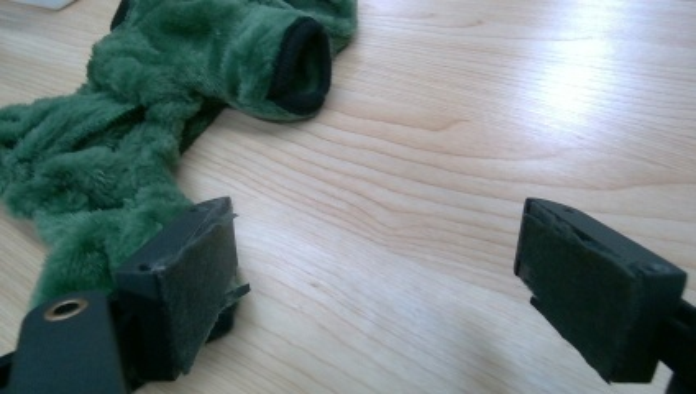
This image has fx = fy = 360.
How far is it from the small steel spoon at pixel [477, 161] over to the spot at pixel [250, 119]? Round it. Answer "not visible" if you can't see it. not visible
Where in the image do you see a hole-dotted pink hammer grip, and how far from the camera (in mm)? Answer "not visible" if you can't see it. not visible
